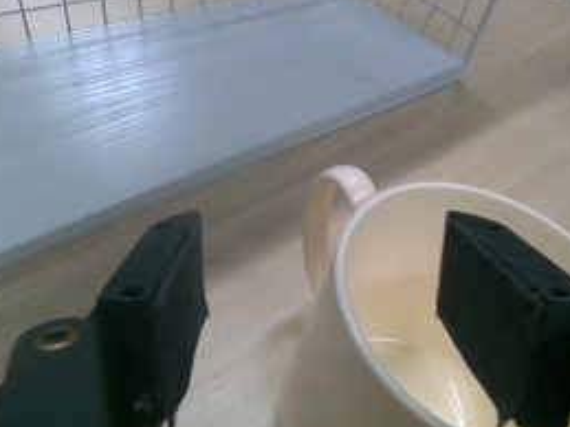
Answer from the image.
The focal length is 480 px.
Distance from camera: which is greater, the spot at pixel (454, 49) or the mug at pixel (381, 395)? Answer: the spot at pixel (454, 49)
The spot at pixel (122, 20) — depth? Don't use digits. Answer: three hundred forty-three millimetres
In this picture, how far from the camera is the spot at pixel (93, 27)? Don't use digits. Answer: three hundred seventeen millimetres
